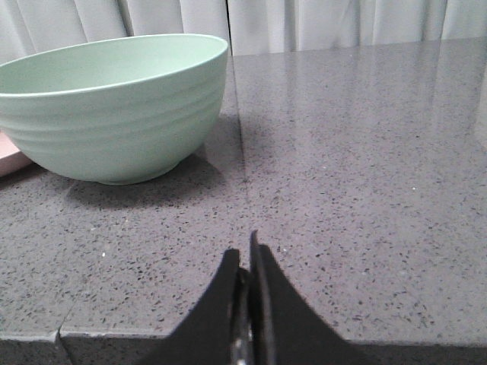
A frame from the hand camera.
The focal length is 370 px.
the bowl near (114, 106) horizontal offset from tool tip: Left: 3 in.
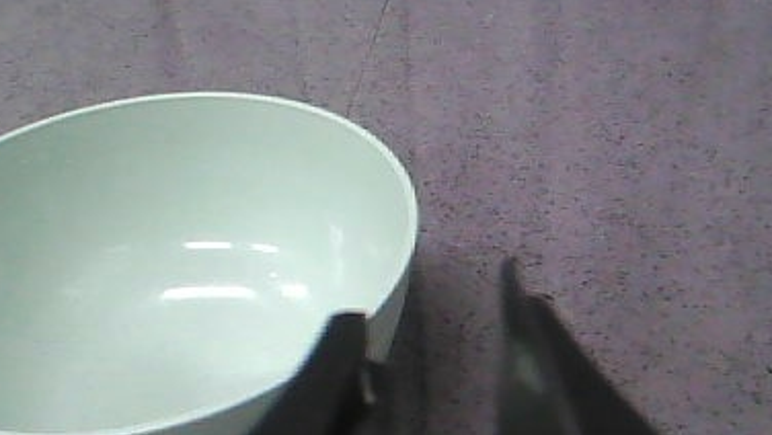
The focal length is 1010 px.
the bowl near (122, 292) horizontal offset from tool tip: Left: 5 in.
